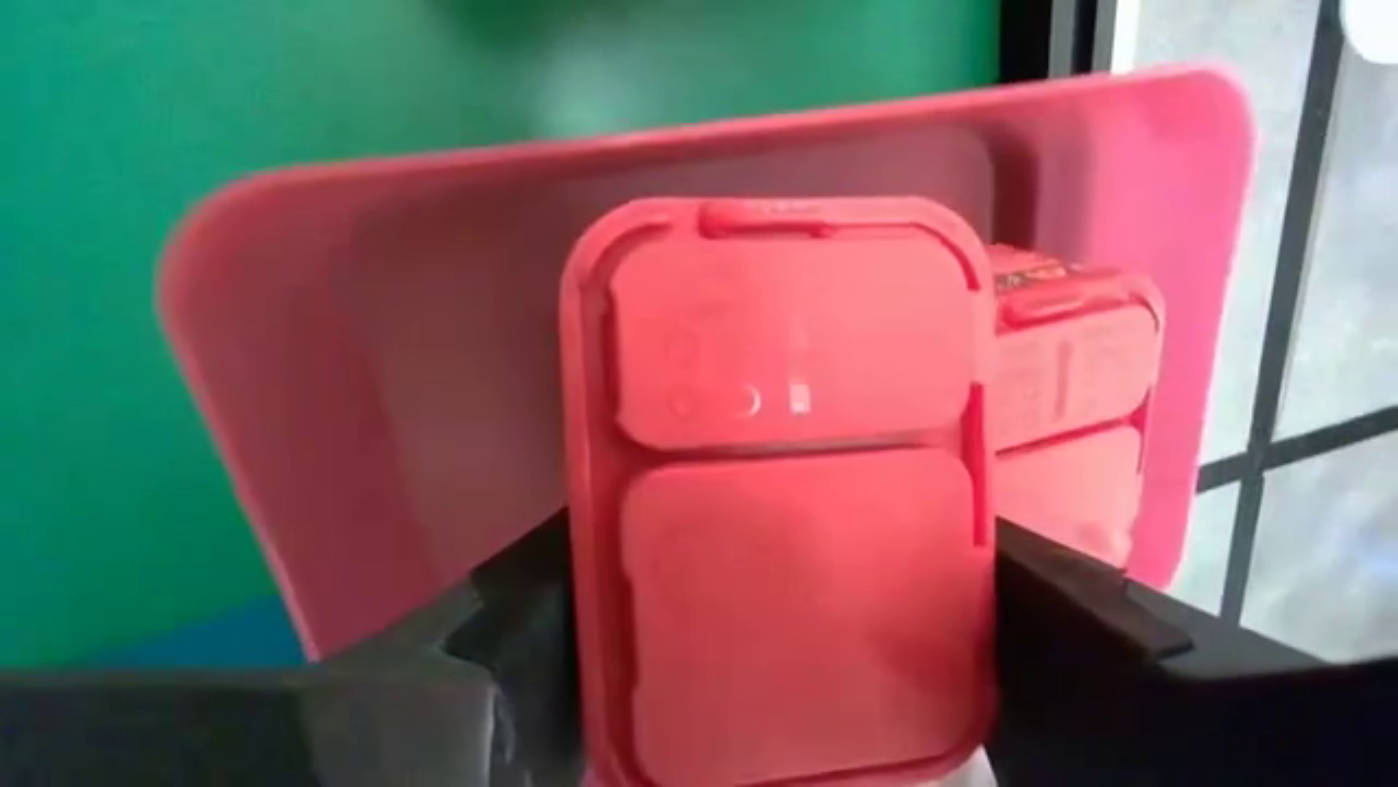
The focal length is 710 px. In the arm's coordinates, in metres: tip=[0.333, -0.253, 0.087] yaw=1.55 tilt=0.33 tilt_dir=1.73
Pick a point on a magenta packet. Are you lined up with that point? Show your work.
Magenta packet: at (778, 482)
Going straight down, the gripper lands at: (775, 516)
Gap right in the picture ≈ -0.013 m
Gap up in the picture ≈ 0.021 m
Picture right, in the arm's axes = (cos(yaw), sin(yaw)) = (cos(1.55), sin(1.55)) = (0.021, 1.000)
Picture up, in the arm's axes = (-sin(yaw), cos(yaw)) = (-1.000, 0.021)
Move = gap right × picture right + gap up × picture up = -0.013 × (0.021, 1.000) + 0.021 × (-1.000, 0.021) = (-0.021, -0.013) m
Target = tip + move = (0.333, -0.253) + (-0.021, -0.013) = (0.312, -0.266) m
Length of the move = √((-0.021)² + (-0.013)²) = 0.025 m
Lined up (within 0.02 m)? 0.025 ≥ 0.02, so no
